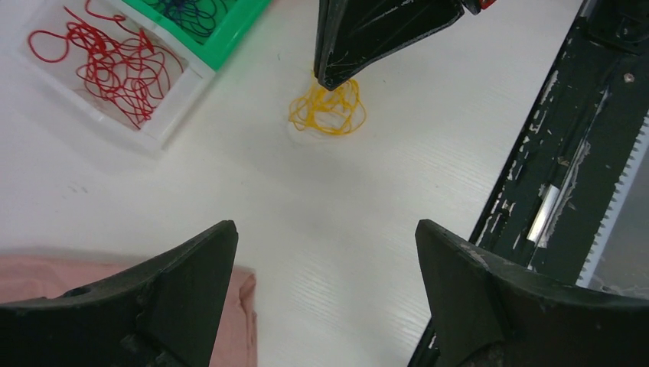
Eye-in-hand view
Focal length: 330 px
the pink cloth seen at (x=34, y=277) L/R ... left
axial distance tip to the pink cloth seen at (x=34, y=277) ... 82 mm
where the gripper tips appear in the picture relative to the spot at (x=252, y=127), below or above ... below
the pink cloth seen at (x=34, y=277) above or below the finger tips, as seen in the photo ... below
